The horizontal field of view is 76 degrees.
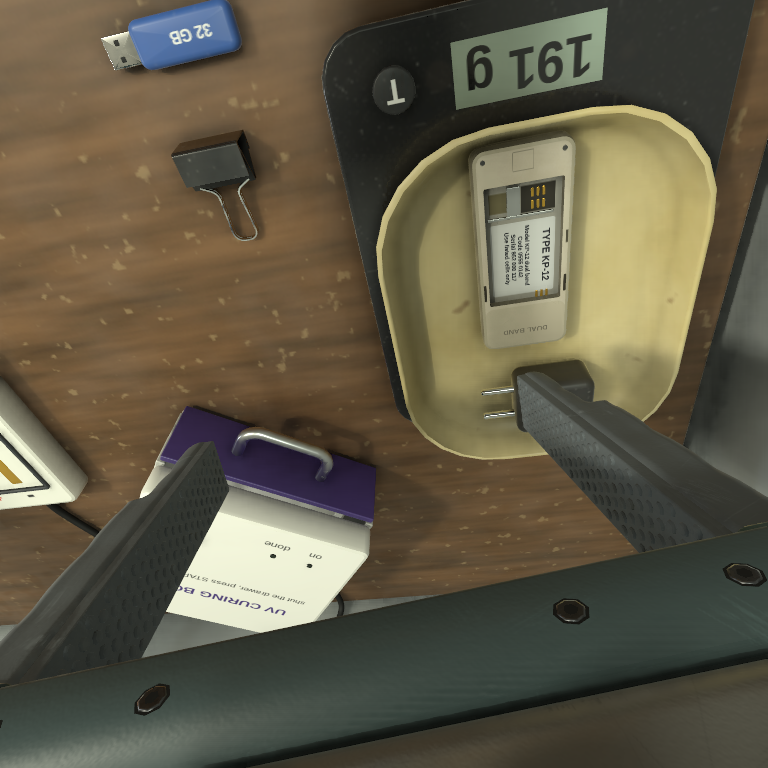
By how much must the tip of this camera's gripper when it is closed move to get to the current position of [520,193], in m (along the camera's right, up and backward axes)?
(0.067, 0.107, -0.012)

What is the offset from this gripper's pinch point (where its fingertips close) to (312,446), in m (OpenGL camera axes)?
(-0.042, -0.021, -0.118)

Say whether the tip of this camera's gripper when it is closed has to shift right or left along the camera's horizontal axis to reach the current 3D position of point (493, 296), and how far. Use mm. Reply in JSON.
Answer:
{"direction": "right", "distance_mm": 62}

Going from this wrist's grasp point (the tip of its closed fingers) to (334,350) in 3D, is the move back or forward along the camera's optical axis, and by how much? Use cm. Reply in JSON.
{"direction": "forward", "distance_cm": 10.6}

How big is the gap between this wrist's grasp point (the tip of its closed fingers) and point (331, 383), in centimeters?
12.8

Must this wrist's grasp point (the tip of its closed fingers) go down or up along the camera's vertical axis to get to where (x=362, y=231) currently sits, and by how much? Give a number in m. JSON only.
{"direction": "up", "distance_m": 0.098}

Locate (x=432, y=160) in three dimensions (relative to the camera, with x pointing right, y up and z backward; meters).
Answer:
(0.020, 0.092, -0.200)

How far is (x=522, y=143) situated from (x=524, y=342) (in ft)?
0.330

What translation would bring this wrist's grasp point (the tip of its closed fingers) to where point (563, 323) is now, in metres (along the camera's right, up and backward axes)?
(0.100, 0.053, -0.049)

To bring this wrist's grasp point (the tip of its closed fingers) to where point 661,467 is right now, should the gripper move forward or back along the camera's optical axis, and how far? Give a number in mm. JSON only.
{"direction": "back", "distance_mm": 93}

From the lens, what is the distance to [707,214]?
0.695 feet

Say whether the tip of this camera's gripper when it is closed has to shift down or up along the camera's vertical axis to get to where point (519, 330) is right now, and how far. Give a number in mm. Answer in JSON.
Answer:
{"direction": "up", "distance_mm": 50}

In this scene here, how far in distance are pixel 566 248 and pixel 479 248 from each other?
0.041m

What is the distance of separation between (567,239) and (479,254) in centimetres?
4.1

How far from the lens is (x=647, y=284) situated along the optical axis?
25.5 centimetres

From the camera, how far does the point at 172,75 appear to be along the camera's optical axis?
22.0cm

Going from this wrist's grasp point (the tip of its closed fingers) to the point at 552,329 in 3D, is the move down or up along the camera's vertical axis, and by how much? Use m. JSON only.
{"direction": "up", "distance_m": 0.050}

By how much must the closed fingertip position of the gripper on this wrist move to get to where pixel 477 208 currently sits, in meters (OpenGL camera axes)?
(0.048, 0.100, -0.013)

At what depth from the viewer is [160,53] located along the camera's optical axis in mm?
207

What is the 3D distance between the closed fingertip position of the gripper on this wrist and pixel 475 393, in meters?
0.117
